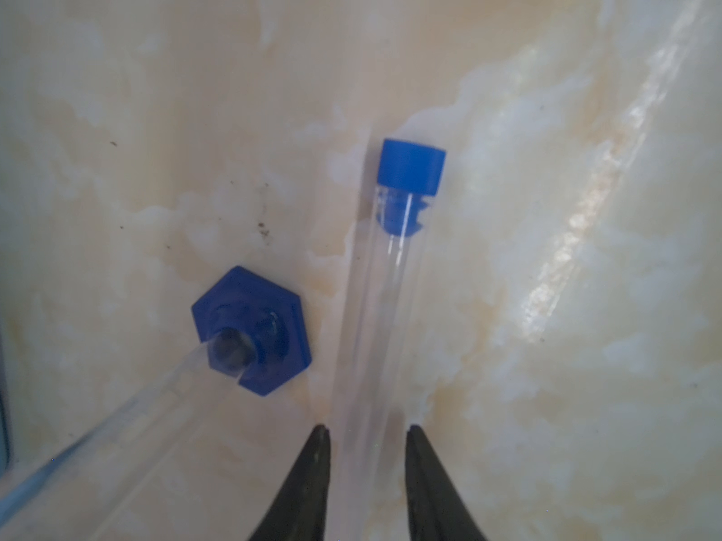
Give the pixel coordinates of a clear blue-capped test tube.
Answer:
(379,304)

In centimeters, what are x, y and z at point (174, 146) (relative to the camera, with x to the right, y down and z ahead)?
(-5.7, -3.6, 9.4)

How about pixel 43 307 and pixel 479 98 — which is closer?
pixel 479 98

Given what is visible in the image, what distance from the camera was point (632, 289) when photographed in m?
0.078

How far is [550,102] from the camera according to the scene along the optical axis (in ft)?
0.232

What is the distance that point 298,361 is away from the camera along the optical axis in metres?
0.101

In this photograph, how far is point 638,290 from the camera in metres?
0.078

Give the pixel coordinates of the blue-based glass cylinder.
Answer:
(253, 328)

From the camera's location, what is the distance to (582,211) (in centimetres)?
7.6

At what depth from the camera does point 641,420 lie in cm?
8.7

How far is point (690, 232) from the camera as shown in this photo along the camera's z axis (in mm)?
72

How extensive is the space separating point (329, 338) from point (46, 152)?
4.43 inches

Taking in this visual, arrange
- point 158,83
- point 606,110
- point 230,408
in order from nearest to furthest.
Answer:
1. point 606,110
2. point 158,83
3. point 230,408

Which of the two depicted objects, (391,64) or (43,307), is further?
(43,307)

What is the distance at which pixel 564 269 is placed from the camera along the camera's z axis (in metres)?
0.080

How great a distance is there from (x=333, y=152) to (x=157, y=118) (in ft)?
0.182

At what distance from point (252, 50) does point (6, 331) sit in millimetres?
157

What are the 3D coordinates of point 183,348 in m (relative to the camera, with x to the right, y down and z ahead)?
(-0.067, 0.028, 0.115)

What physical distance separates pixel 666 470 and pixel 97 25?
20.8cm
